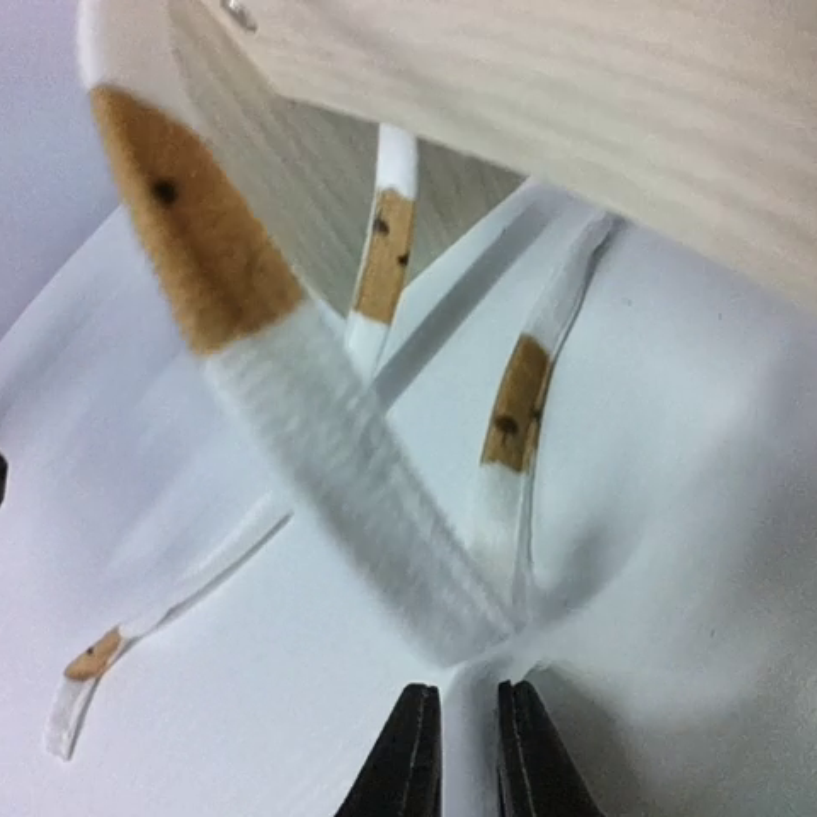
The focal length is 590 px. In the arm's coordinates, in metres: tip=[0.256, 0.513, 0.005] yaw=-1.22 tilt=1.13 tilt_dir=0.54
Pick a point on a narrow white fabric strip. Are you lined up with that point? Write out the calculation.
Narrow white fabric strip: pixel (264, 519)
Going straight down, the gripper lands at: (486, 712)
Error right in the picture ~ -0.061 m
Error up in the picture ~ 0.051 m
Picture right, in the arm's axes = (cos(yaw), sin(yaw)) = (cos(-1.22), sin(-1.22)) = (0.344, -0.939)
Picture up, in the arm's axes = (-sin(yaw), cos(yaw)) = (0.939, 0.344)
Move = error right * picture right + error up * picture up = -0.061 * (0.344, -0.939) + 0.051 * (0.939, 0.344) = (0.027, 0.075) m
Goal = tip + move = (0.256, 0.513) + (0.027, 0.075) = (0.283, 0.588) m
Length of the move = sqrt(0.027**2 + 0.075**2) = 0.080 m
Lined up (within 0.02 m)? 0.080 >= 0.02, so no
